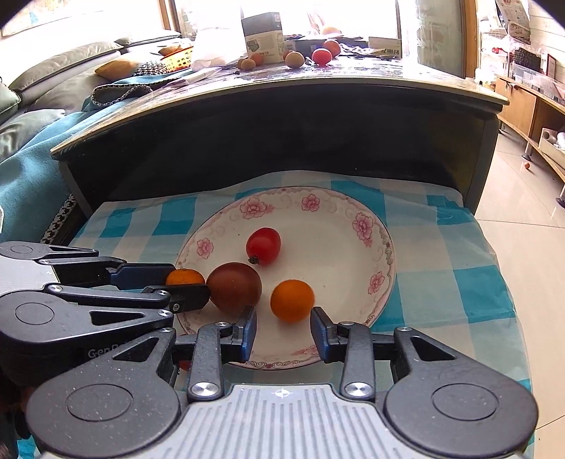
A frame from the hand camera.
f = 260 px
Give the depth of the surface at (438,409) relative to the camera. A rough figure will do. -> approximately 0.04 m
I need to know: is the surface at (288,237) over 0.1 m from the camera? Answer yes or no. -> yes
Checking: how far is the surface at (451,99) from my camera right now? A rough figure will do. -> approximately 0.18 m
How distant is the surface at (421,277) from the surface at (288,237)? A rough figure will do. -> approximately 0.13 m
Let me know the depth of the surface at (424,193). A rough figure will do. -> approximately 0.26 m
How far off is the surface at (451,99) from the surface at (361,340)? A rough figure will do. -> approximately 0.24 m
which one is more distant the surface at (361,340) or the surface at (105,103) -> the surface at (105,103)
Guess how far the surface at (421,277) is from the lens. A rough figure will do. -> approximately 0.21 m
